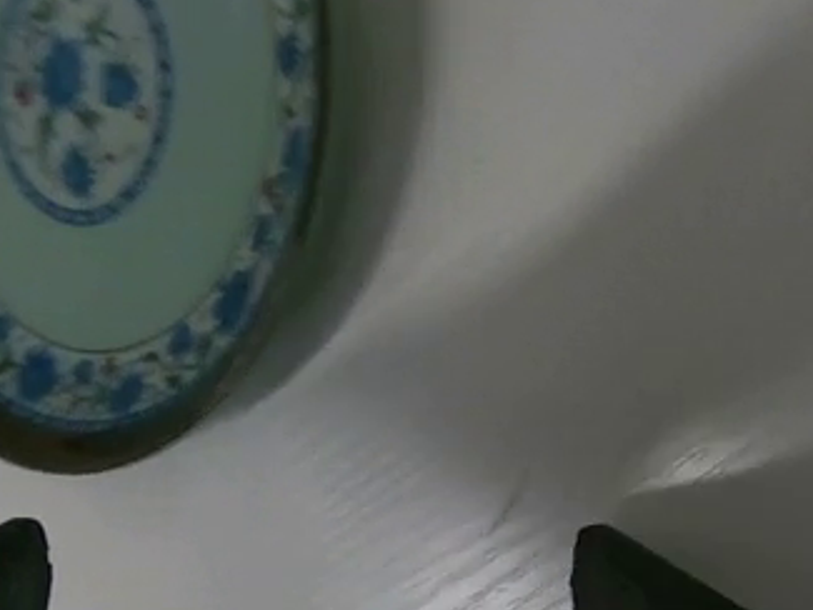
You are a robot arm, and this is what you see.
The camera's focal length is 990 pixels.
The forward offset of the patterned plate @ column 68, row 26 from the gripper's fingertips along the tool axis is 4.0 in.
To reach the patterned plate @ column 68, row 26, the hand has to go left.
